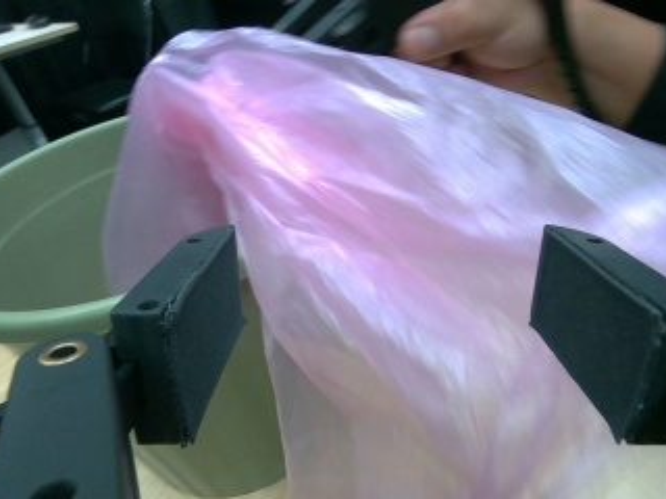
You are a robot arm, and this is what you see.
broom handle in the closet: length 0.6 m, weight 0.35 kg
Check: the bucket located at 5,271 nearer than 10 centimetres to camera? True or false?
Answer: false
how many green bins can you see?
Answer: one
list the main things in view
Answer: thin pink plastic sheet or bag, green bin, hand, black gripper jaws
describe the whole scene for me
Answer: A thin, shiny pink plastic bag or sheet hangs between two black gripper jaws, partly draped over the edge of a light green bin. A person's hand is visible behind it at the top right. The background is mostly dark, with part of a light tabletop at the upper left.
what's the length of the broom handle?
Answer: 0.6 m
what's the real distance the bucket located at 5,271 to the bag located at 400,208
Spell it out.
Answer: twenty-five centimetres
